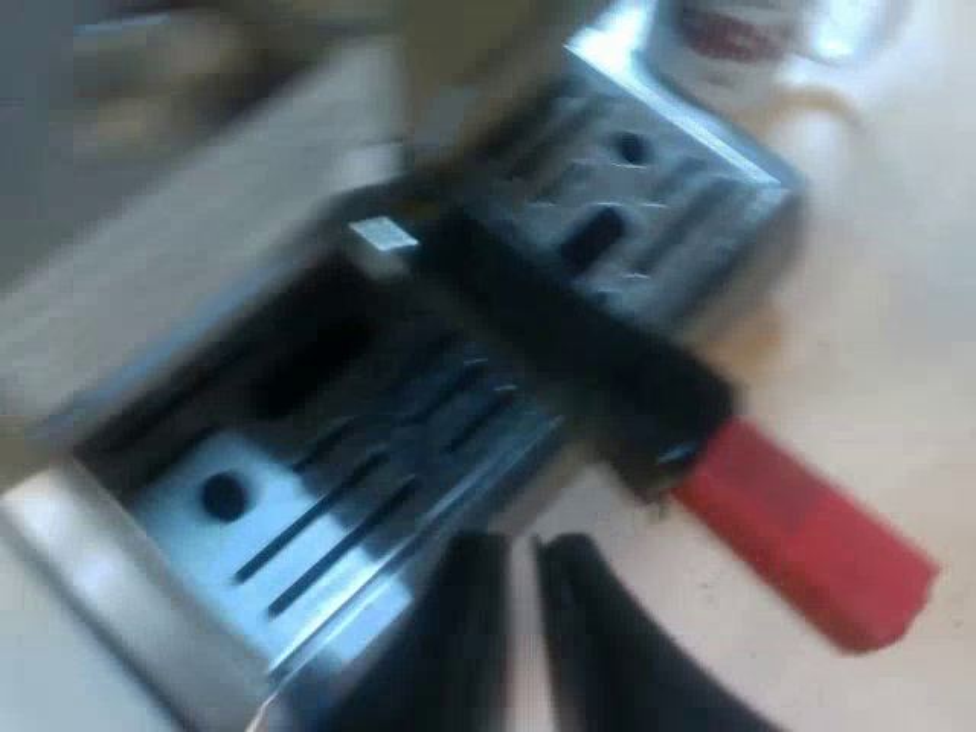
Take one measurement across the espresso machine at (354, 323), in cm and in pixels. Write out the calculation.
True size ≈ 32.5 cm
Edges: (63, 598), (640, 54)
Size in pixels = √((640 - 63)² + (598 - 54)²) = 793 px
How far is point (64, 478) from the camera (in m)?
0.31
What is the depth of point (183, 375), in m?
0.33
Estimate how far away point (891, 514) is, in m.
0.39
